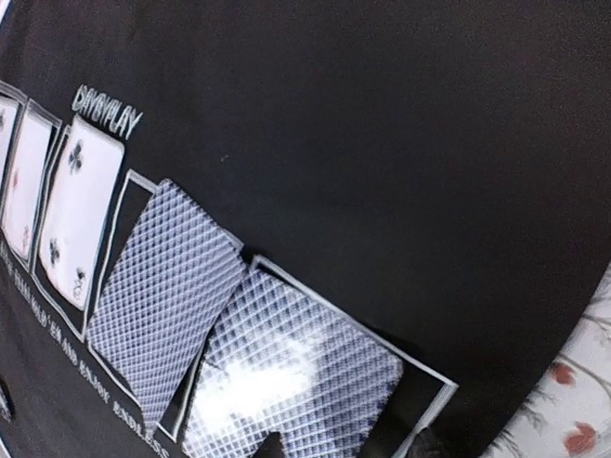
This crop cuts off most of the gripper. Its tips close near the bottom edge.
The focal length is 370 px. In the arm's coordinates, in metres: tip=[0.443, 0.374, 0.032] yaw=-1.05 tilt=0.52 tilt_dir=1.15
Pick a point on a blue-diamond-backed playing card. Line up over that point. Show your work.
Blue-diamond-backed playing card: at (288, 367)
Spot straight below the gripper: (362, 426)
Offset right in the picture ≈ -0.023 m
Offset up in the picture ≈ 0.018 m
Picture right, in the arm's axes = (cos(yaw), sin(yaw)) = (cos(-1.05), sin(-1.05)) = (0.498, -0.867)
Picture up, in the arm's axes = (-sin(yaw), cos(yaw)) = (0.867, 0.498)
Move = offset right · picture right + offset up · picture up = -0.023 · (0.498, -0.867) + 0.018 · (0.867, 0.498) = (0.004, 0.029) m
Target = tip + move = (0.443, 0.374) + (0.004, 0.029) = (0.447, 0.403) m
Distance to move = √(0.004² + 0.029²) = 0.029 m
Already lined up (within 0.02 m)? 0.029 ≥ 0.02, so no
